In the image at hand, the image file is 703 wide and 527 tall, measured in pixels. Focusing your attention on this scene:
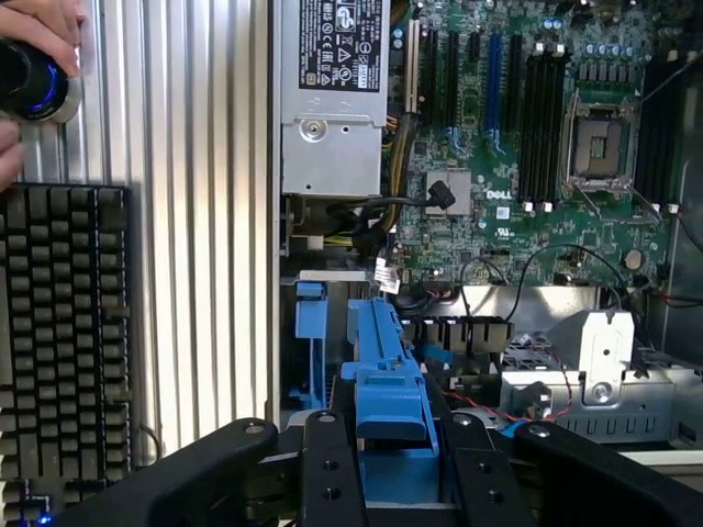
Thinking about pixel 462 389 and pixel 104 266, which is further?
pixel 104 266

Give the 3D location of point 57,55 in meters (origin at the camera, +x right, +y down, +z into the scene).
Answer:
(-0.264, -0.192, 0.384)

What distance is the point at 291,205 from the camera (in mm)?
310

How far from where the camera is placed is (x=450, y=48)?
1.337 feet

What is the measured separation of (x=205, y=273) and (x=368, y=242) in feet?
0.61

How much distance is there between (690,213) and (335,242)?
37.0 centimetres

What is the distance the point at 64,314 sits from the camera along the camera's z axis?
407mm

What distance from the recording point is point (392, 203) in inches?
13.61

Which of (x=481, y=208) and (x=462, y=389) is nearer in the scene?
(x=462, y=389)

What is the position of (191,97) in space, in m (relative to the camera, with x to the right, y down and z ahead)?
(-0.158, -0.170, 0.425)

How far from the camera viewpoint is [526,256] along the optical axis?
0.45m

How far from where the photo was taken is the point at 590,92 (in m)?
0.43

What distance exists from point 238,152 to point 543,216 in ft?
1.05

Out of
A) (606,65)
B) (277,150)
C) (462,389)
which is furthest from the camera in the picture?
(606,65)

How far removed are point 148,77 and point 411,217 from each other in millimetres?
293

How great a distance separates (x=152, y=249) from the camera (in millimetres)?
441

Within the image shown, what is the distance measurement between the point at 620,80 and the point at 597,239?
0.16 metres

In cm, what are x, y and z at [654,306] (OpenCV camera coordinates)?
(33.5, 4.3, 47.3)

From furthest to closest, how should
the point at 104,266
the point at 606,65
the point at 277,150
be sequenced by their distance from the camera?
the point at 606,65
the point at 104,266
the point at 277,150

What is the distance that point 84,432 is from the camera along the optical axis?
0.42 m

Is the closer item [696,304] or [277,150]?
[277,150]

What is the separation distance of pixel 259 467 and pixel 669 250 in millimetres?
519

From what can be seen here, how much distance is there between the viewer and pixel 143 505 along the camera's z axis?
75 millimetres
